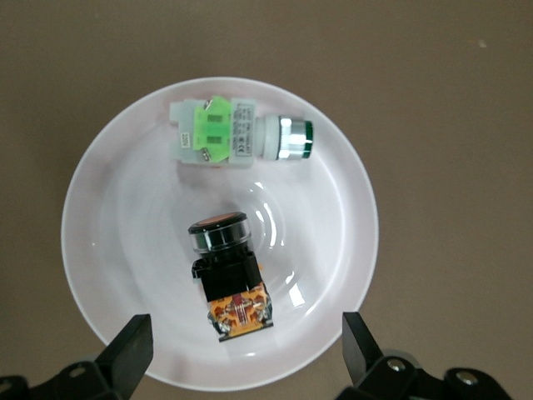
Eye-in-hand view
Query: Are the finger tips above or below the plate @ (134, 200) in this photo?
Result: below
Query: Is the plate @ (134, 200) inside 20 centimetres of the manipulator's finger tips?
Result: yes
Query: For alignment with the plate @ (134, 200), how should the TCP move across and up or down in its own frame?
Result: 7.1 centimetres to the left, then 5.6 centimetres up
